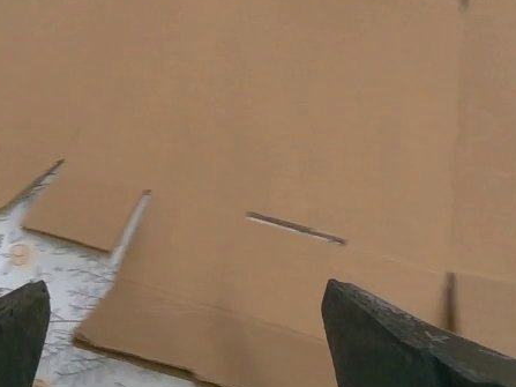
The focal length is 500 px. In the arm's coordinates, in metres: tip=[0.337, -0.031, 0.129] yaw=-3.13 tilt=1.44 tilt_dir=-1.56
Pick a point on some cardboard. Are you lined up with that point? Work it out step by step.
Cardboard: at (275, 87)
Spot straight below the gripper: (178, 370)
Offset right in the picture ≈ 0.065 m
Offset up in the picture ≈ 0.211 m
Picture right, in the arm's axes = (cos(yaw), sin(yaw)) = (cos(-3.13), sin(-3.13)) = (-1.000, -0.012)
Picture up, in the arm's axes = (-sin(yaw), cos(yaw)) = (0.012, -1.000)
Move = offset right * picture right + offset up * picture up = 0.065 * (-1.000, -0.012) + 0.211 * (0.012, -1.000) = (-0.062, -0.212) m
Target = tip + move = (0.337, -0.031) + (-0.062, -0.212) = (0.275, -0.243) m
Distance to move = sqrt((-0.062)^2 + (-0.212)^2) = 0.221 m
Lined up (within 0.02 m)? 0.221 >= 0.02, so no
